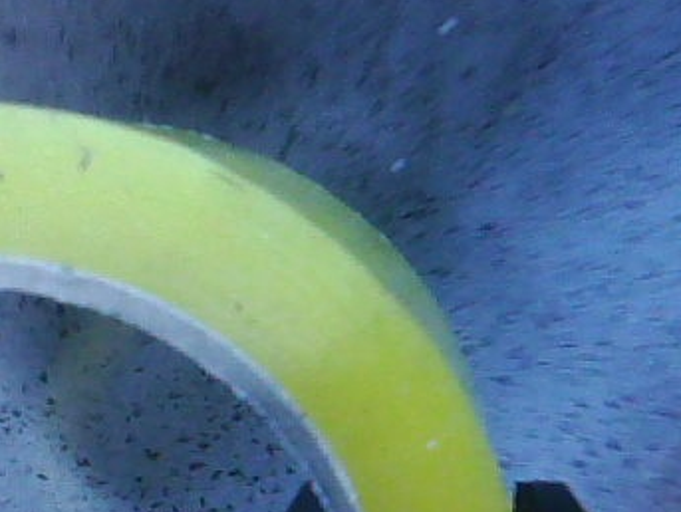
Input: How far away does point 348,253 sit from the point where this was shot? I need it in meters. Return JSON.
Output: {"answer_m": 0.099}
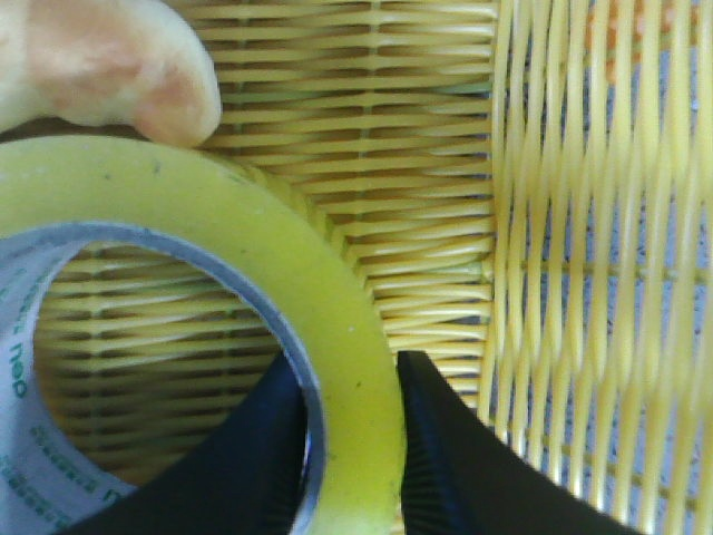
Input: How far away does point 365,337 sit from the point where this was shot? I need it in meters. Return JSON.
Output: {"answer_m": 0.096}
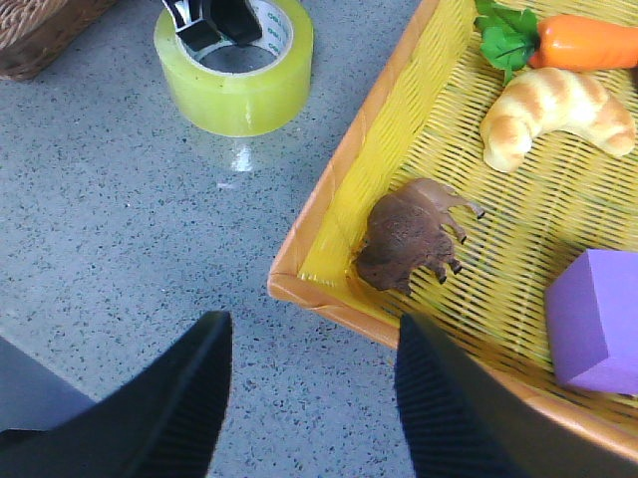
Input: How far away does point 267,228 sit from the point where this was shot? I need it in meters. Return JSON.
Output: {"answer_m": 0.334}
